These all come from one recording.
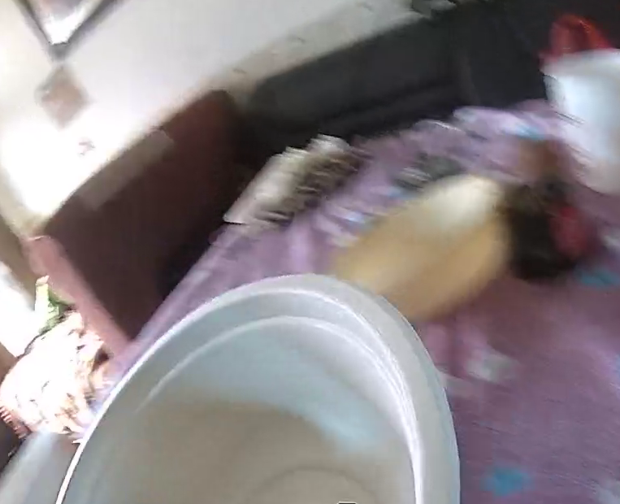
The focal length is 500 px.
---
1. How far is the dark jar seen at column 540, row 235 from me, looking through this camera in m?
About 0.3 meters
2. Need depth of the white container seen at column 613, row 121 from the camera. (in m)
About 0.3 meters
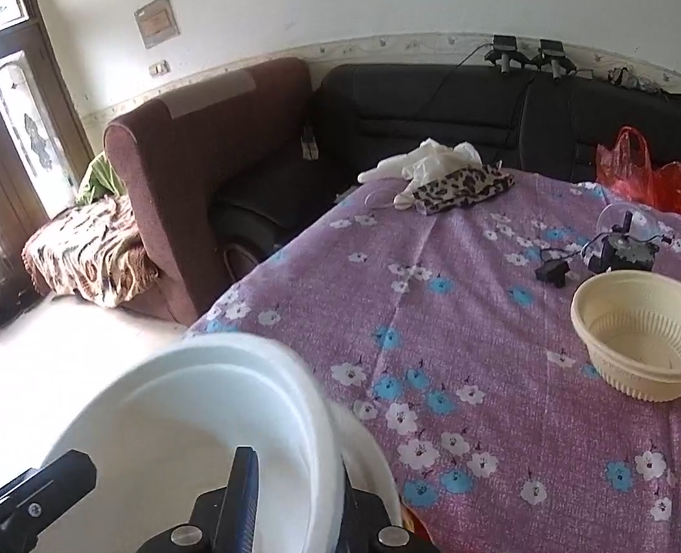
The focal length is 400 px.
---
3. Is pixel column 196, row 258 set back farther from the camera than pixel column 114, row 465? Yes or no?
Yes
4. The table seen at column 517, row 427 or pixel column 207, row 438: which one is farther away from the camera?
The table seen at column 517, row 427
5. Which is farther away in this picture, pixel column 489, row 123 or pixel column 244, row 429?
Pixel column 489, row 123
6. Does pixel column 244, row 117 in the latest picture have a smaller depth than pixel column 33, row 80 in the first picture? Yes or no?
Yes
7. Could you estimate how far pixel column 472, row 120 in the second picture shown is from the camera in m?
About 1.3 meters
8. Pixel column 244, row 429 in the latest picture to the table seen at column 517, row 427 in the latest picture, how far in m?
About 0.2 meters
